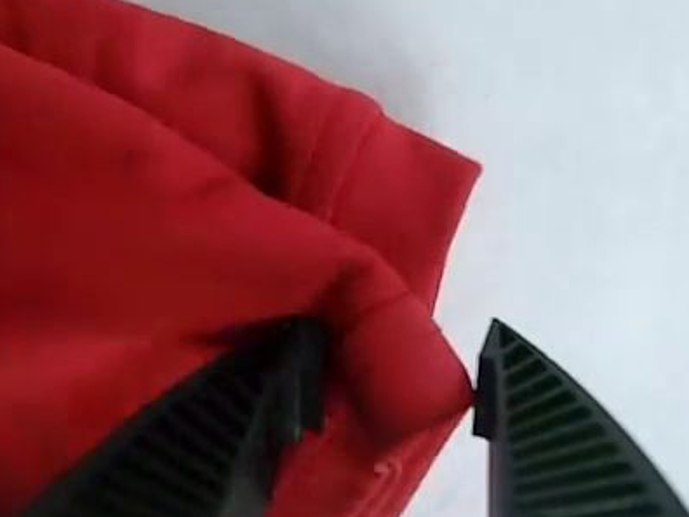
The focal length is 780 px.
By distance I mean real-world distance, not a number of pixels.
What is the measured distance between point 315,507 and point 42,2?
0.324 ft

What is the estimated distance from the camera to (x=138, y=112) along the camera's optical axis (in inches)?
5.08

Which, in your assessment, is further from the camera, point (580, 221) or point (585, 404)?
point (580, 221)

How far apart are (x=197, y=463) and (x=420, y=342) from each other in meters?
0.046

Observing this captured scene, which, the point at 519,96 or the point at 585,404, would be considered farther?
the point at 519,96

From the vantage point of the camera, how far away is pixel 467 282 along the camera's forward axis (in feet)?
0.491

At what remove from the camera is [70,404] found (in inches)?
5.47

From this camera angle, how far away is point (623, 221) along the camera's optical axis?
5.81 inches

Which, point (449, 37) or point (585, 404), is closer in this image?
point (585, 404)

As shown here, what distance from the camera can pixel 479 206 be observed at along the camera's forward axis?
0.477 ft

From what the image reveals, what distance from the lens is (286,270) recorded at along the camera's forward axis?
13.4 centimetres

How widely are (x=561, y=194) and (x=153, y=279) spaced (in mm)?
76

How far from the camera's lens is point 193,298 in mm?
136

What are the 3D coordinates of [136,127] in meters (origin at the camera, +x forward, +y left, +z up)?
(0.129, 0.034, 0.021)

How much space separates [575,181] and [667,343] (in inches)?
1.49

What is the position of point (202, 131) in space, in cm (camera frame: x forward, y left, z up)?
(13.5, 2.4, 2.2)

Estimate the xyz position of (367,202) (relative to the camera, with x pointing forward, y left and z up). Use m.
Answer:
(0.139, -0.004, 0.010)

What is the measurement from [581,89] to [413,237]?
42 mm

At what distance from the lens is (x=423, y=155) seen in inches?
5.45

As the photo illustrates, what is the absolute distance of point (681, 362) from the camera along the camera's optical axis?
155mm

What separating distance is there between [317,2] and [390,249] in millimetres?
46
